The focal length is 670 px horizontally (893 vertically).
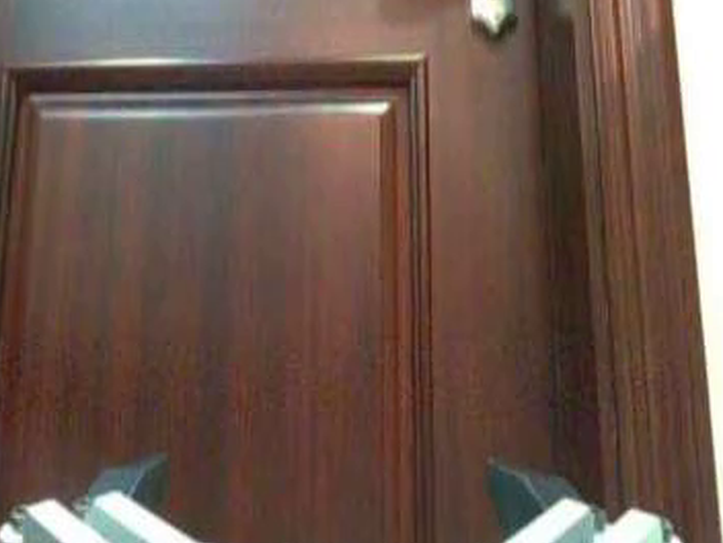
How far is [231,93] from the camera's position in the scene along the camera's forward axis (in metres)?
0.678

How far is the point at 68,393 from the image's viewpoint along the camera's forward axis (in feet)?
2.048

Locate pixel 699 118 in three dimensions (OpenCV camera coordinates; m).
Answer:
(0.279, -0.096, 0.585)

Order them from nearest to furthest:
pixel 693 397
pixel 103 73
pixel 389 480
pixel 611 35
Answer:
1. pixel 693 397
2. pixel 611 35
3. pixel 389 480
4. pixel 103 73

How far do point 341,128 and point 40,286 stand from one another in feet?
1.061

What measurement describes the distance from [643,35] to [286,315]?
35.9 centimetres

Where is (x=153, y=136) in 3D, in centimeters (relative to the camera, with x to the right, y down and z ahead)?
(-21.3, -10.3, 66.7)

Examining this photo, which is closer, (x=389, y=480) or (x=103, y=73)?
(x=389, y=480)

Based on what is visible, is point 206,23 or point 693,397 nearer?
point 693,397

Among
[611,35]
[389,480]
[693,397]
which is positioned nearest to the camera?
[693,397]

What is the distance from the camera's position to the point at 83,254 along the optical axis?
2.117 feet

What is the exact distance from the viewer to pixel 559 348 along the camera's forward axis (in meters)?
0.628

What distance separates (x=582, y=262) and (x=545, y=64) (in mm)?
171

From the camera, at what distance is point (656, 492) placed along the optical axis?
0.520 meters

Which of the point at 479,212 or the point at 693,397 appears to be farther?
the point at 479,212

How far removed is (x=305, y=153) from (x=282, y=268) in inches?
3.58

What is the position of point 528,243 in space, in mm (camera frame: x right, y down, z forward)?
(159, -21, 662)

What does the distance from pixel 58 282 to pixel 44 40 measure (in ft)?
0.655

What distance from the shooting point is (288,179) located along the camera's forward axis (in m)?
0.666

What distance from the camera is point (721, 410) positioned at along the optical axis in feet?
1.791

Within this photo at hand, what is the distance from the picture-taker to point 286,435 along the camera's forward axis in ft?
2.062

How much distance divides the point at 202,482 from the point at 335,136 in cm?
28.3

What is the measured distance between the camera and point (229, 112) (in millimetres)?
675
